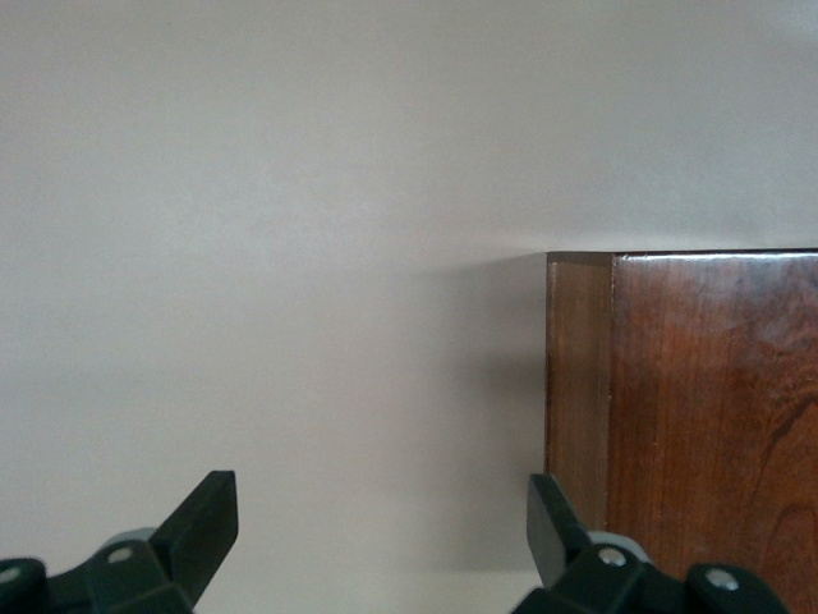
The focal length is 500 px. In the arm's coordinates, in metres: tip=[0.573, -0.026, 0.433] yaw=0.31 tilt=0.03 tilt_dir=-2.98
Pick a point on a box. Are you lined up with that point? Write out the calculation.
Box: pixel (690, 408)
Spot straight below the gripper: (417, 333)
Error right in the image ≈ 0.222 m
Error up in the image ≈ -0.038 m
Image right, in the arm's axes = (cos(yaw), sin(yaw)) = (cos(0.31), sin(0.31)) = (0.952, 0.305)
Image up, in the arm's axes = (-sin(yaw), cos(yaw)) = (-0.305, 0.952)
Move = error right * image right + error up * image up = 0.222 * (0.952, 0.305) + (-0.038) * (-0.305, 0.952) = (0.223, 0.032) m
New position = tip + move = (0.573, -0.026) + (0.223, 0.032) = (0.796, 0.006) m
Distance to move = sqrt(0.223^2 + 0.032^2) = 0.225 m
Lined up (within 0.02 m)? 0.225 >= 0.02, so no
